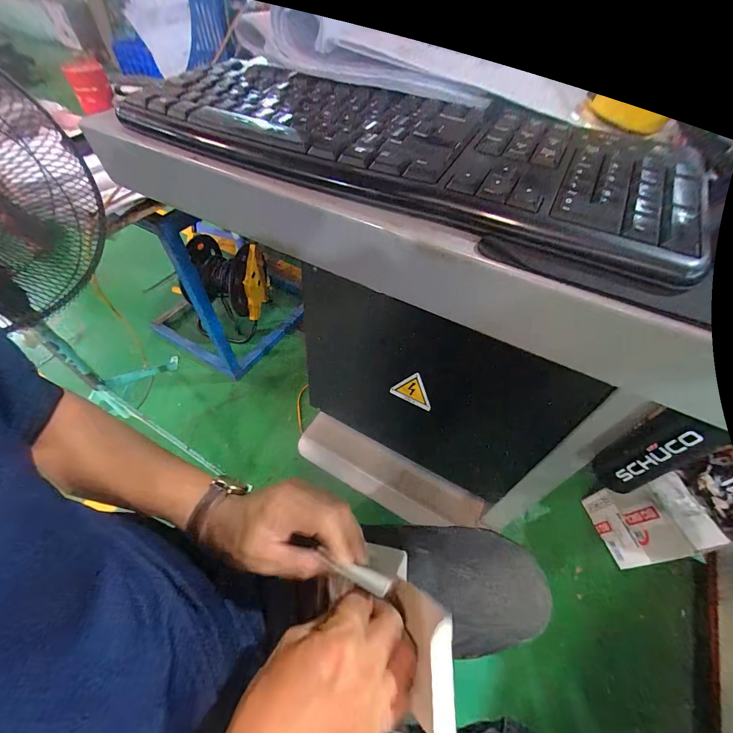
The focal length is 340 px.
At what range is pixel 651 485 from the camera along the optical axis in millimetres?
888

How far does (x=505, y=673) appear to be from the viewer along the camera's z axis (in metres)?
1.031

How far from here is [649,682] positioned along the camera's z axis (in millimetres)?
891

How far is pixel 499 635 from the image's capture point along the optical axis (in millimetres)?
407

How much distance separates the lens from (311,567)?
0.946 ft

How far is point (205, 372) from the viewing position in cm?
147.9

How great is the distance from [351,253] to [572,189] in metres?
0.143

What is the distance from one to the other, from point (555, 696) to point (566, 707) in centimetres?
3.0

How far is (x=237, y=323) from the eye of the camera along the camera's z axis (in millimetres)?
1588

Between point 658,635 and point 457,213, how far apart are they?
4.378 ft

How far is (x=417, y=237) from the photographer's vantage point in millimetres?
209

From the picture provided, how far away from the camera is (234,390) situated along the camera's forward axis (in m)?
1.425

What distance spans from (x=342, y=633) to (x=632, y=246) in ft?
1.000

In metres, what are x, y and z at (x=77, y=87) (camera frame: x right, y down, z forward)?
(-0.786, -0.759, 0.911)

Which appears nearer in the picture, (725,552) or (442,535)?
(442,535)

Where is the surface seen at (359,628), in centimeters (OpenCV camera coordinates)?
(-0.6, 19.4, 24.8)

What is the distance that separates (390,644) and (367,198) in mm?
326

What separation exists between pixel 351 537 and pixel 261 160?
0.318 metres

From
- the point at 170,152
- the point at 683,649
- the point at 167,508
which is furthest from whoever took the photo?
the point at 683,649

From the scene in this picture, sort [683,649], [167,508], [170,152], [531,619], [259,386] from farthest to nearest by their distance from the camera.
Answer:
[259,386] > [683,649] > [531,619] > [167,508] > [170,152]

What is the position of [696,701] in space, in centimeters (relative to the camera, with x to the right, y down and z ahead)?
(81.5, 82.7, 82.8)

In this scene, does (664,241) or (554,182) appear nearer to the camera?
(664,241)

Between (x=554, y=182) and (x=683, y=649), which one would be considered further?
(x=683, y=649)
